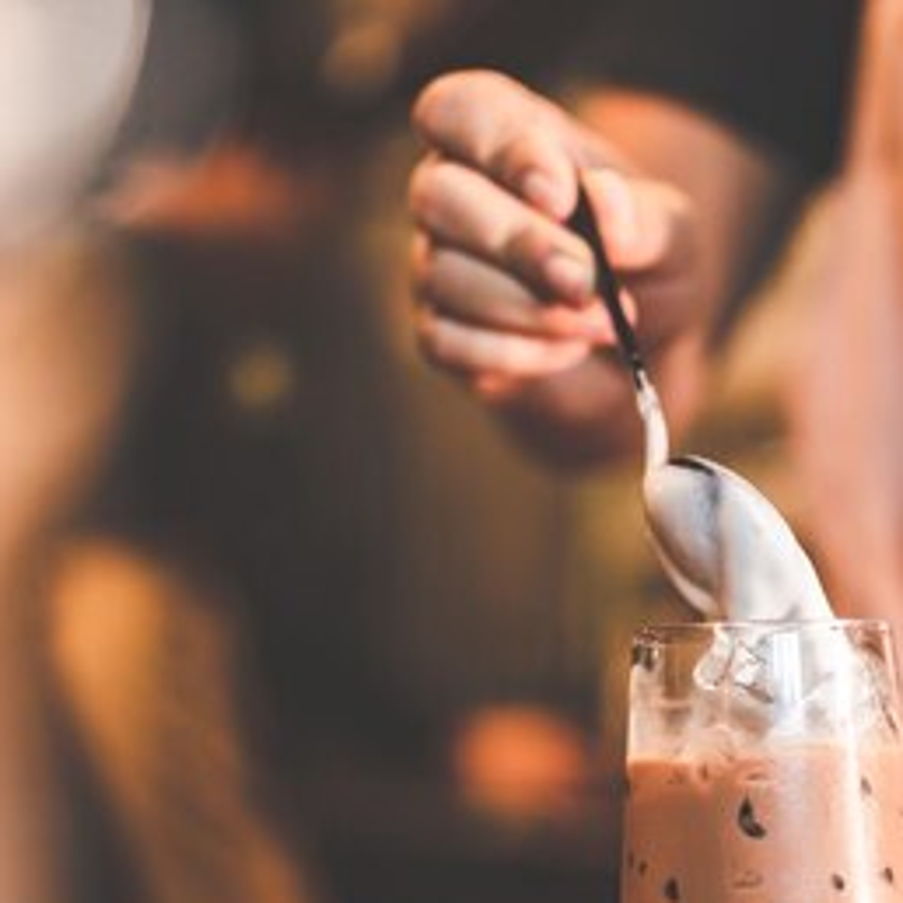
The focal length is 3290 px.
What's the depth of the metal spoon in this frame? Use cm. Digits only.
=> 72.9
